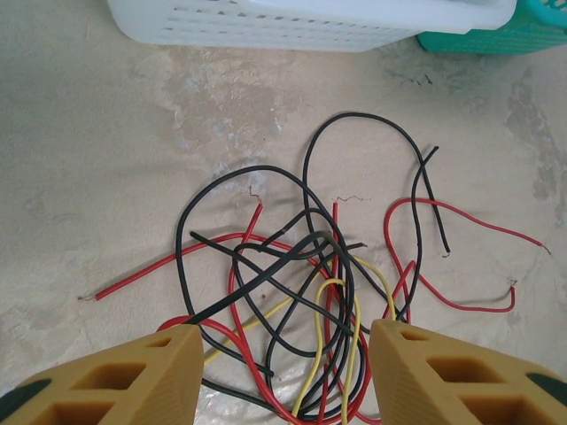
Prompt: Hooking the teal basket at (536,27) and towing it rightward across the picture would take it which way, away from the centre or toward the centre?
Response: away from the centre

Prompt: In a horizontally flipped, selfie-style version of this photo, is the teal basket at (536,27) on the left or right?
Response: left

